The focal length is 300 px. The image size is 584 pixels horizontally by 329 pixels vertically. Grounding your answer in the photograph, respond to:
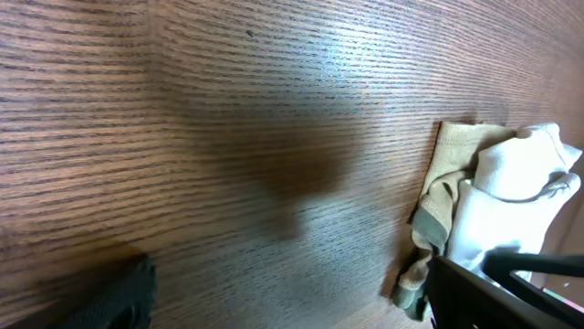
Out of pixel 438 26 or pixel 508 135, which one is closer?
pixel 438 26

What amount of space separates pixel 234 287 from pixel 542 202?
19.1cm

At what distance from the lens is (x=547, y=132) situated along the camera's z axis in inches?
7.15

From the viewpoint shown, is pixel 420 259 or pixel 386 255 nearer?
pixel 386 255

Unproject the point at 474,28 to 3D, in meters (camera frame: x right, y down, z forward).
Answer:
(0.105, -0.079, 0.169)

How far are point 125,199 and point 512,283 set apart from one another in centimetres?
22.0

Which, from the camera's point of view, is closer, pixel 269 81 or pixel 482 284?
pixel 482 284

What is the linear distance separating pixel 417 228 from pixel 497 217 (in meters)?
0.048

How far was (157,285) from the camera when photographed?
101 millimetres

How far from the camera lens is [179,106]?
3.44 inches

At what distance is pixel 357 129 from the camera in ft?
0.448

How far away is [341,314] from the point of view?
0.181 metres

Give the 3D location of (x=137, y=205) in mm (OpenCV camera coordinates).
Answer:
(-47, 12, 89)

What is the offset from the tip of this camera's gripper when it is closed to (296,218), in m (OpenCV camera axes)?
(0.002, -0.010, 0.036)

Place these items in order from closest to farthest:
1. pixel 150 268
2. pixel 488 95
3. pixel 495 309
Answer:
pixel 495 309 < pixel 150 268 < pixel 488 95

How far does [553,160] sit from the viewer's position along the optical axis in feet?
0.605

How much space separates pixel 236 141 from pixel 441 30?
12.3cm

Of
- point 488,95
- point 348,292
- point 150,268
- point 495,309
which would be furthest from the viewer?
point 488,95

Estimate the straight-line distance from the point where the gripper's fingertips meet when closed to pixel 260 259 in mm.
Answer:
34

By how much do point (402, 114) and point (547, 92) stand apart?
0.747 feet

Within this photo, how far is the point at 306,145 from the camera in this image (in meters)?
0.121

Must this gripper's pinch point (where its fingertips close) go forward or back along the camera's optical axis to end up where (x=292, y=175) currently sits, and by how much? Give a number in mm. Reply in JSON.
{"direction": "forward", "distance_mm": 27}

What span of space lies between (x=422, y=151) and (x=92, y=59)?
166 millimetres

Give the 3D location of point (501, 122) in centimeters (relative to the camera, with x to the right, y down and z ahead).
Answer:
(16.8, -3.4, 23.6)

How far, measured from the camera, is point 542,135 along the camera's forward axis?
0.180 meters

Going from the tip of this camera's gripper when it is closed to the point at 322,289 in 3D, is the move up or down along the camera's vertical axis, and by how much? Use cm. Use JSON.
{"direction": "down", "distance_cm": 3.3}

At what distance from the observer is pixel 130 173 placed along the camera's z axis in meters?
0.085
